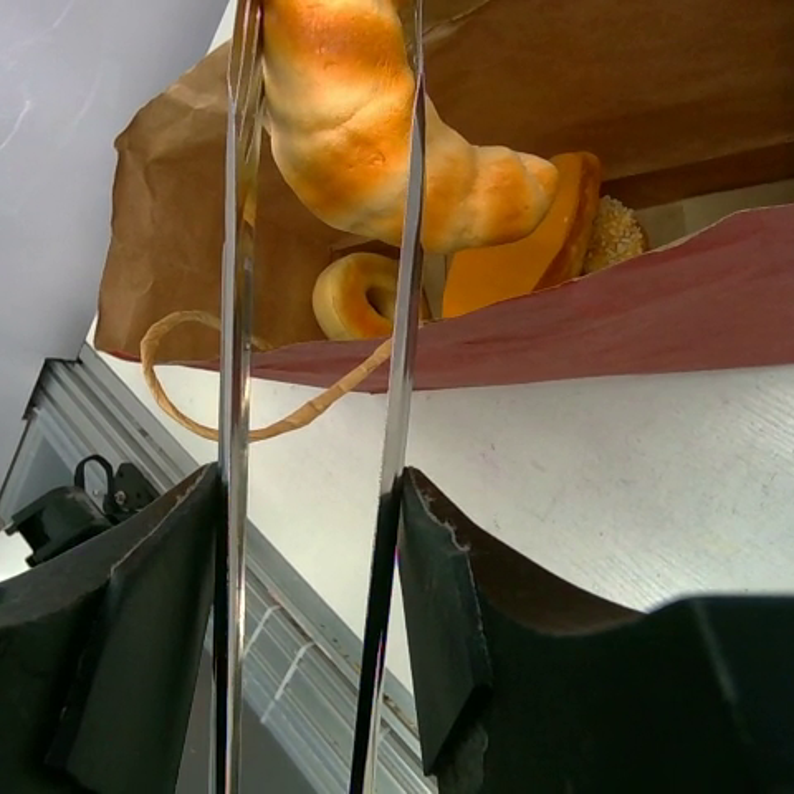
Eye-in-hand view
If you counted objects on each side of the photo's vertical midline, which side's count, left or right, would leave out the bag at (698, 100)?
left
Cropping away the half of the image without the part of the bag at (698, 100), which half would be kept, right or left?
right
